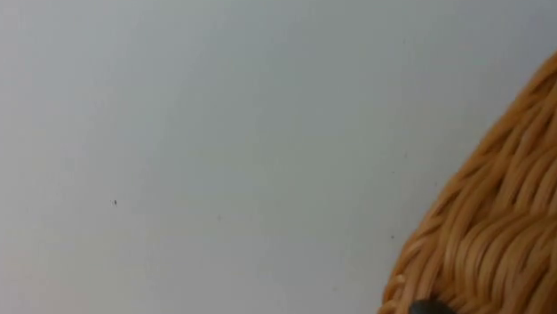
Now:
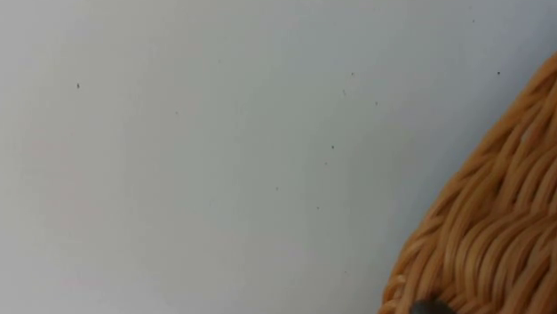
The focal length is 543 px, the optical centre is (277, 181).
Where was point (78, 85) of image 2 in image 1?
[116, 204]
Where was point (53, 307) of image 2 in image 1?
out of view
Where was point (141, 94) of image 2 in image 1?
[181, 206]
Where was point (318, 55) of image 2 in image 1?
[367, 144]
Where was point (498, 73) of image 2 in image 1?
out of view
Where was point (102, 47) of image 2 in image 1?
[139, 162]
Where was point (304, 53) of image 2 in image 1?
[351, 144]
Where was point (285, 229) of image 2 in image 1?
out of view
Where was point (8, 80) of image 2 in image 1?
[43, 206]
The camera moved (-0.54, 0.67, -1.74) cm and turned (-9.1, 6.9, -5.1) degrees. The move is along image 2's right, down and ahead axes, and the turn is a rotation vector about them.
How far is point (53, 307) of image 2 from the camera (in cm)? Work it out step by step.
In image 1: out of view, so can't triangulate
Estimated depth ≈ 18.7 cm
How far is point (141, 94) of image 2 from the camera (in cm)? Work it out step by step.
In image 1: (181, 206)
Lens distortion: small
Corrected for the turn = (181, 206) rotated by (9.1, -6.9, 5.1) degrees = (113, 107)
Disparity in x = 113 - 141 = -28 px
Pixels from centre = 113 - 277 = -164 px
Depth = (focal length × move right - pixels from centre × move ahead) / disparity = (543 × (-0.54) - (-164) × (-1.74)) / (-28) = (-293.22 - 285.36) / (-28) = -578.58 / (-28) = 20.7 cm
